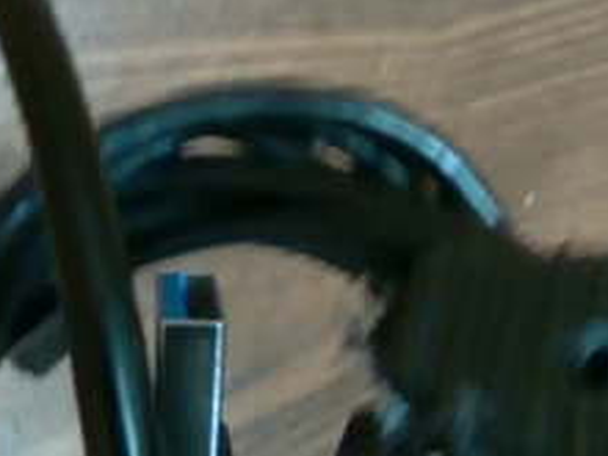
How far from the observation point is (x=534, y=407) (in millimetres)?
75

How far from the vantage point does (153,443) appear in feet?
0.24

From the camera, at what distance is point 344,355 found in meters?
0.23

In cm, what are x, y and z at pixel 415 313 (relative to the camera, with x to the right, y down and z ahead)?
(1.0, 0.8, 8.1)

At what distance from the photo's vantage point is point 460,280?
8.4 centimetres

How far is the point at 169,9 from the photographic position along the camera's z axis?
0.19 m

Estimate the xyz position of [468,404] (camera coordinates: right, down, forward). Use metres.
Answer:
(0.013, 0.014, 0.075)

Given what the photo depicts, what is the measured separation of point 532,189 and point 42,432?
0.15 meters

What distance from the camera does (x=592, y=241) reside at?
0.904ft

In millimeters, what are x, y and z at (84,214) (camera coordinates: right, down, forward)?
(-20, -1, 78)

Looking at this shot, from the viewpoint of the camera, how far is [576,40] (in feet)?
0.85

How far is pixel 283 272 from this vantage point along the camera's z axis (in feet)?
0.71

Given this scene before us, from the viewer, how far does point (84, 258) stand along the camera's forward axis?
0.250ft
